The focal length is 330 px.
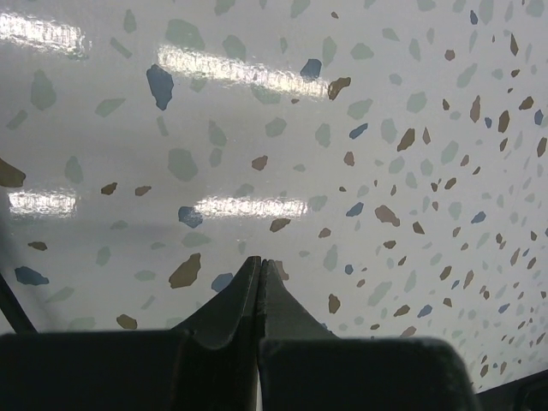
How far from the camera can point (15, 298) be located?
0.159 meters

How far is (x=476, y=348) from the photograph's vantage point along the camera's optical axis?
1.265 ft

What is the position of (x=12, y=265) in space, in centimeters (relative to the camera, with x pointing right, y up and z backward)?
(-13.5, -2.9, -16.7)

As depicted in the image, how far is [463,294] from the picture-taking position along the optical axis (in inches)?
13.44

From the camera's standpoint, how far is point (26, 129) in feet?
0.503

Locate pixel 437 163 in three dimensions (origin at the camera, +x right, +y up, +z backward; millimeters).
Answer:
(129, 37, -270)

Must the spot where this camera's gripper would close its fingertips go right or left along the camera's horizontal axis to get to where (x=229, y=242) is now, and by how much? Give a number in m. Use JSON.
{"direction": "left", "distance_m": 0.024}

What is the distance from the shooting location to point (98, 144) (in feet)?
0.549

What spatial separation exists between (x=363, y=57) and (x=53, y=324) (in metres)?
0.244

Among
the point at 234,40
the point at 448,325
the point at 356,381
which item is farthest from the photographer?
the point at 448,325

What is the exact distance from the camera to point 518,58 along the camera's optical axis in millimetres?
274

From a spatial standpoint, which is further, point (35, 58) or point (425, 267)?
point (425, 267)

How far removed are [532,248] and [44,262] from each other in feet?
1.490

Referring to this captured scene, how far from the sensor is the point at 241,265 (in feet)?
0.728

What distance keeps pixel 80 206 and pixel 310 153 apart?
0.448 ft

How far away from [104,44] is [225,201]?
0.101 meters

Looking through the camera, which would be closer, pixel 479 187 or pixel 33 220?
pixel 33 220

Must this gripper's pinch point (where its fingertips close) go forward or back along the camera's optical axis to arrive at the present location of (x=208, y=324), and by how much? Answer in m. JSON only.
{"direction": "back", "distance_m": 0.071}

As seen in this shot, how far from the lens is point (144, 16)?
15.9 centimetres

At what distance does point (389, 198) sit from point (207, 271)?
0.483ft

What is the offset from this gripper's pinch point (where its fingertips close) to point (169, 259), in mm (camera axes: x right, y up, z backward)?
(-58, -6, -52)

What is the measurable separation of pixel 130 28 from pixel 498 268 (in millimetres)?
394

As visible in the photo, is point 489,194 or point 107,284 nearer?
point 107,284

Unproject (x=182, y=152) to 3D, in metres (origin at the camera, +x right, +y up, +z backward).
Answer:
(-0.054, 0.031, -0.186)

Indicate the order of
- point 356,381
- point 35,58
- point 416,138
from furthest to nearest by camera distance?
1. point 416,138
2. point 35,58
3. point 356,381

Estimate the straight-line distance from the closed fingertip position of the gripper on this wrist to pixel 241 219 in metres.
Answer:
0.068

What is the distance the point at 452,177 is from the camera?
283 millimetres
